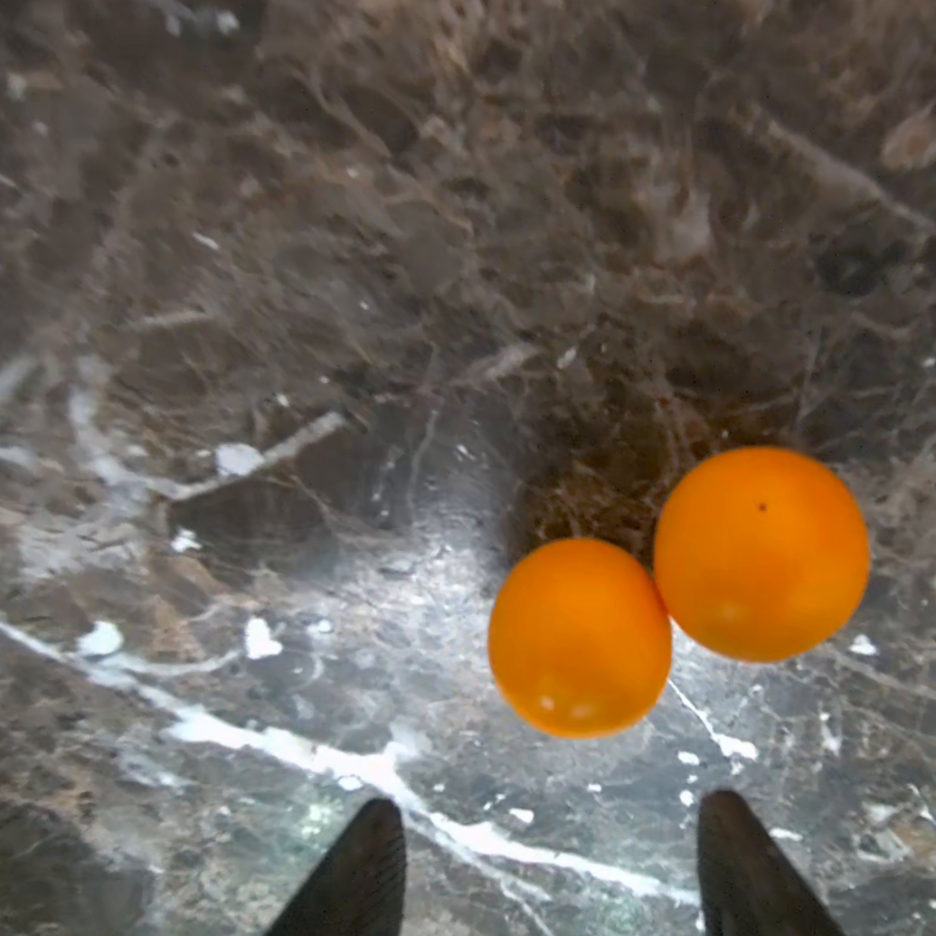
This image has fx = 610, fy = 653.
The orange fruit located at 762,533 is approximately 3 centimeters in width.
The photo places the orange fruit located at 762,533 at a depth of 9 centimeters.
